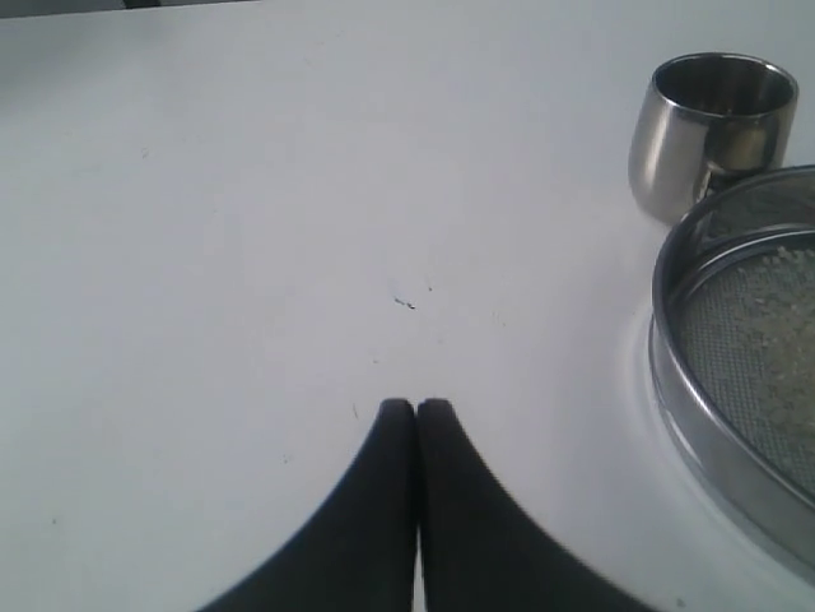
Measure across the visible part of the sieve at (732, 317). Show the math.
Physical size ≈ 15.0 cm
Opposite edges: (732, 186), (732, 517)
Apparent size = 517 - 186 = 331 px
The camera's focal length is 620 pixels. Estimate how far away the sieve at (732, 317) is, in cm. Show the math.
Distance = focal length * physical size / apparent size = 620 * 15.0 / 331 = 28.1 cm
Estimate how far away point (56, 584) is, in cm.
23.8
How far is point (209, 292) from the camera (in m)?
0.350
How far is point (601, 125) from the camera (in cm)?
44.3
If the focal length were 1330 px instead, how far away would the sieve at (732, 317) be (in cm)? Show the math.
Distance = focal length * physical size / apparent size = 1330 * 15.0 / 331 = 60.3 cm
